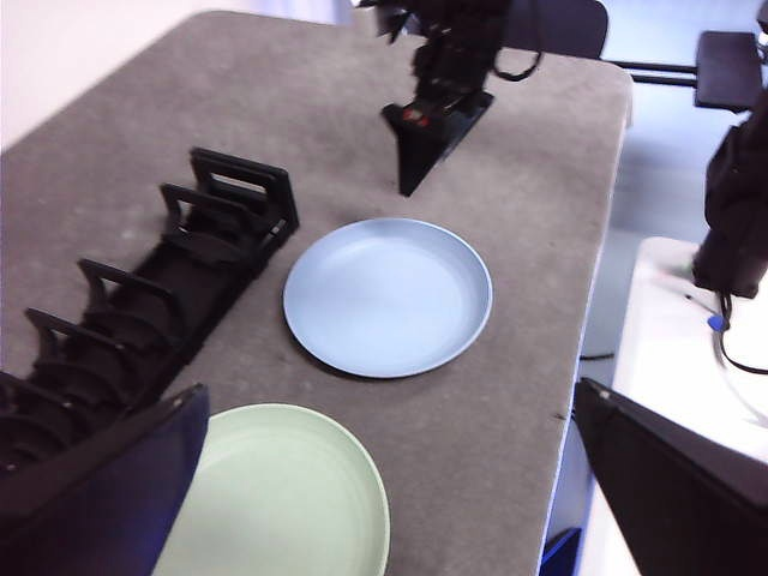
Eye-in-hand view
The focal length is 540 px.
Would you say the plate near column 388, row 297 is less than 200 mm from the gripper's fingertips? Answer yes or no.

no

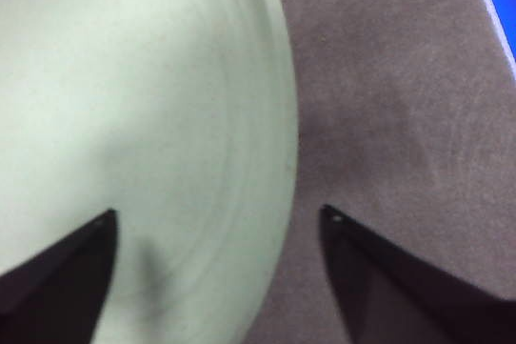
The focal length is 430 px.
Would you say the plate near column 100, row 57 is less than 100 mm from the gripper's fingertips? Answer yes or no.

yes

